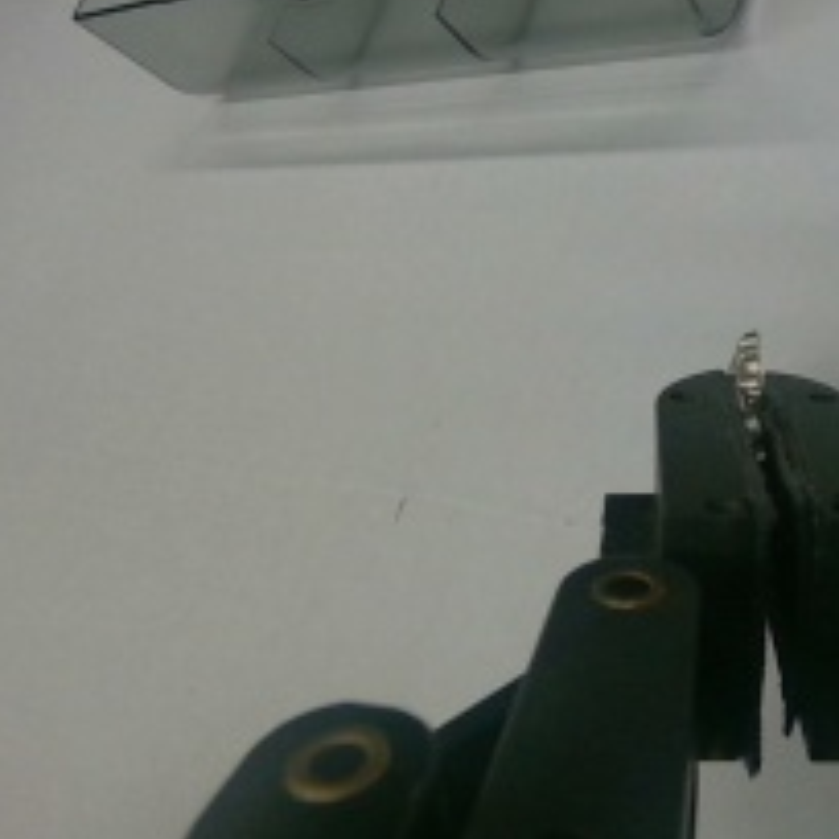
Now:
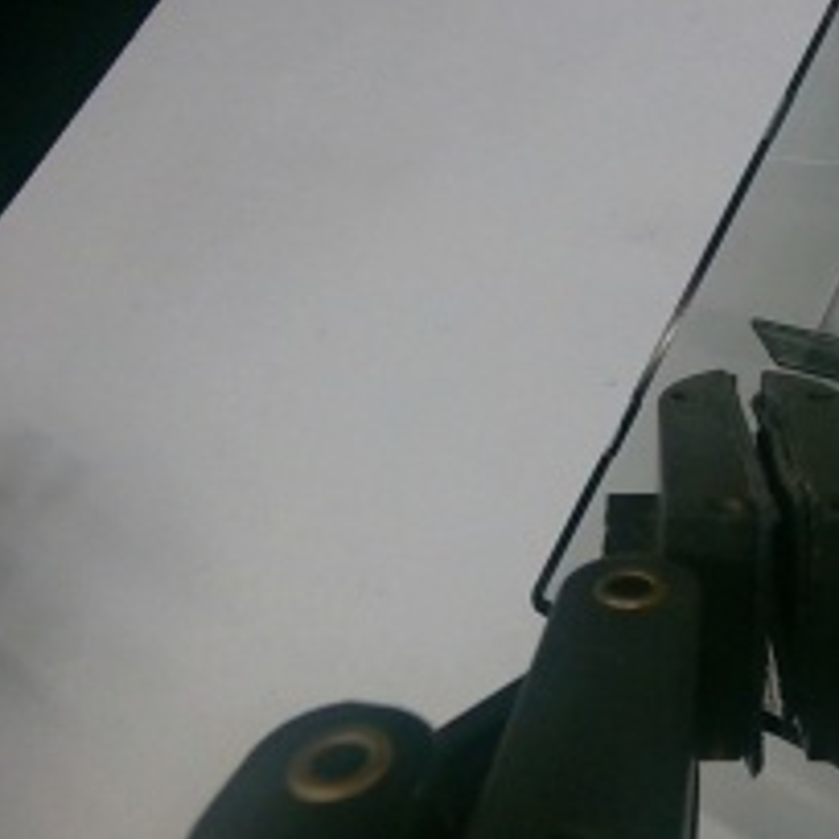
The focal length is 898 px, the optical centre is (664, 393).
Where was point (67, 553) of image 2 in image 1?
out of view
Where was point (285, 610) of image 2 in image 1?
[15, 205]
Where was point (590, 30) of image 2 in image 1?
out of view
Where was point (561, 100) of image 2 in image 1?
out of view
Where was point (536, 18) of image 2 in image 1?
out of view
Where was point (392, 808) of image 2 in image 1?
on the gripper
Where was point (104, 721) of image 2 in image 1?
out of view
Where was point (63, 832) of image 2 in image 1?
out of view
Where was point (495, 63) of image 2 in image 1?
out of view
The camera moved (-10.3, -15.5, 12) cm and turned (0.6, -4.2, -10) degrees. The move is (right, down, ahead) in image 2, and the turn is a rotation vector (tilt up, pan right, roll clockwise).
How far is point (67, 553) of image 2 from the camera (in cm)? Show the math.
Same point in image 1: out of view, so can't triangulate
Estimated depth ≈ 26.6 cm
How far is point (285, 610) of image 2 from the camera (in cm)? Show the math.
Same point in image 1: (15, 205)
Lens distortion: small
Corrected for the turn = (15, 205) rotated by (-0.6, 4.2, 10) degrees = (150, 124)
Parallax in y = 124 - 610 = -486 px
Pixels from centre = 124 - 393 = -269 px
Depth = (focal length × move down - pixels from centre × move ahead) / parallax = (898 × (-15.5) - (-269) × 12) / (-486) = (-13919 - (-3228)) / (-486) = -10691 / (-486) = 22.0 cm
